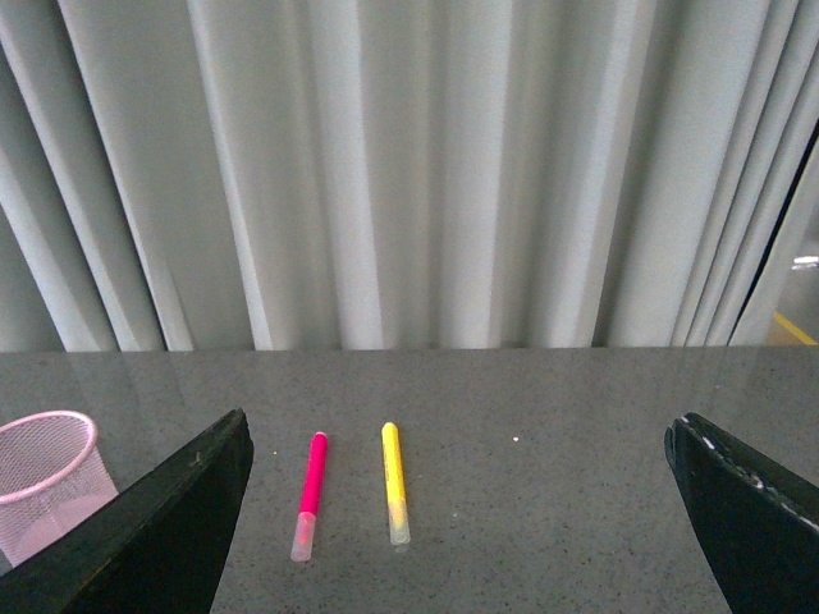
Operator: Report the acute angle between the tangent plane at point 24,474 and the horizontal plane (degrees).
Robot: 68°
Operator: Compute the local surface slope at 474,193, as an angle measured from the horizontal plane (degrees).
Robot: 89°
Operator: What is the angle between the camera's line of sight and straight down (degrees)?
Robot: 62°
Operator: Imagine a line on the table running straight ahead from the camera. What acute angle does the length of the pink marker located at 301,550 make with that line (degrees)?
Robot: 0°
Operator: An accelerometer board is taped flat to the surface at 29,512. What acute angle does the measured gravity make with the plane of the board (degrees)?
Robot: 10°
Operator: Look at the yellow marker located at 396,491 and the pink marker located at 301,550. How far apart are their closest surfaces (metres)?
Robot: 0.052 metres
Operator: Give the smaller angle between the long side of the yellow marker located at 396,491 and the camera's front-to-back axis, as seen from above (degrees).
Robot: 5°
